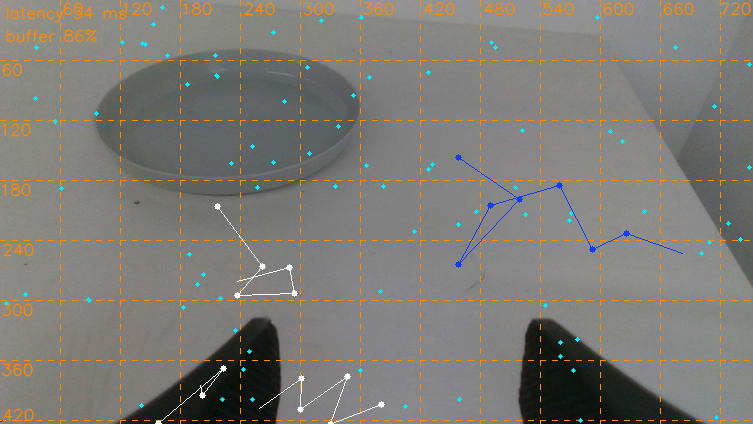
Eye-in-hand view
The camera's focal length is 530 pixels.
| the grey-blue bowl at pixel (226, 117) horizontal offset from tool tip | Left: 124 mm |
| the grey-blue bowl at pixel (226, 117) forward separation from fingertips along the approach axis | 310 mm |
